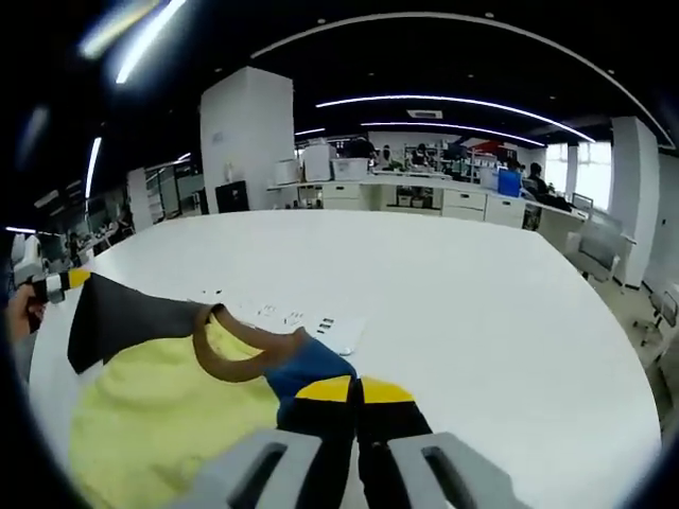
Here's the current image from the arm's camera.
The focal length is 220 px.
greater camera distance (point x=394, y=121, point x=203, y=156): point x=394, y=121
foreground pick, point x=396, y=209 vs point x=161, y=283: point x=161, y=283
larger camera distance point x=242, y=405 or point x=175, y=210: point x=175, y=210
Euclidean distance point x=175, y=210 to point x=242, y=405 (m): 6.05
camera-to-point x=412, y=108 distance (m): 4.16
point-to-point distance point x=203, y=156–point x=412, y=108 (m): 4.62
